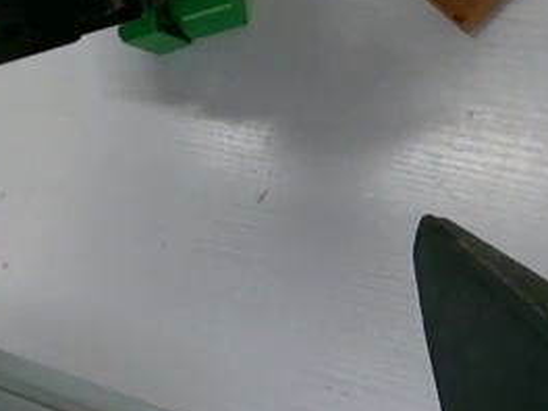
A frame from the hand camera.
From the lens, the surface at (449,314) is about 13.1 centimetres away.
From the lens, the surface at (310,5) is about 36.7 centimetres away.
From the lens, the surface at (536,198) is about 32.3 centimetres away.
From the lens, the surface at (148,214) is about 40.3 centimetres away.
From the lens, the surface at (472,243) is about 13.0 centimetres away.
